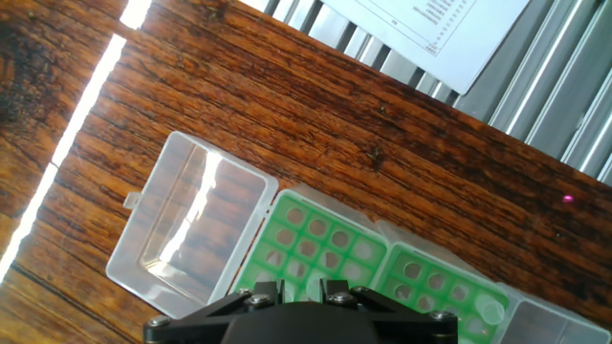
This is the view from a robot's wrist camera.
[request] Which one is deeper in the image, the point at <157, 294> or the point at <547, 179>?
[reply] The point at <547, 179>.
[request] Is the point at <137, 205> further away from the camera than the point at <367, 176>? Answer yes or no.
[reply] No.
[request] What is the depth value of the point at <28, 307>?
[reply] 45.4 centimetres.
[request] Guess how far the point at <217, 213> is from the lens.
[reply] 43.3 centimetres.
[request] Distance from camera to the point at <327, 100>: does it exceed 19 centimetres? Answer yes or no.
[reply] Yes.
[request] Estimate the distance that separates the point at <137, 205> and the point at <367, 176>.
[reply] 21.4 centimetres.
